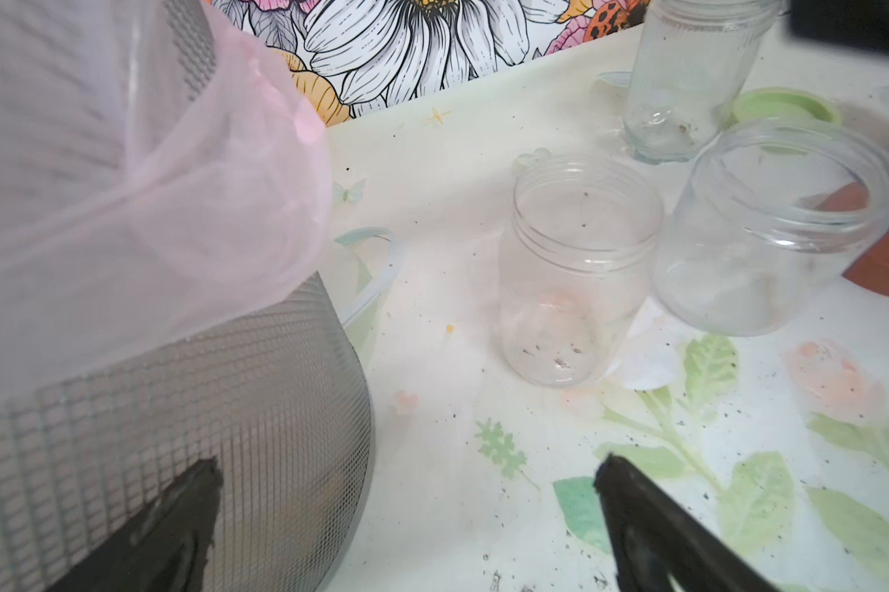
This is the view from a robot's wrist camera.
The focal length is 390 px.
What's the horizontal offset of the jar at x=756, y=238 from the tool tip in this view in cm? Roughly is fine. Answer: Right: 17 cm
Along the gripper's pointing direction, how far is the fingertip plane from the jar at x=756, y=238 in cm? Roughly is fine. Answer: 12 cm
vertical offset of the jar at x=756, y=238 from the tool axis in the gripper's own frame in cm? Roughly is fine. Answer: Up: 1 cm
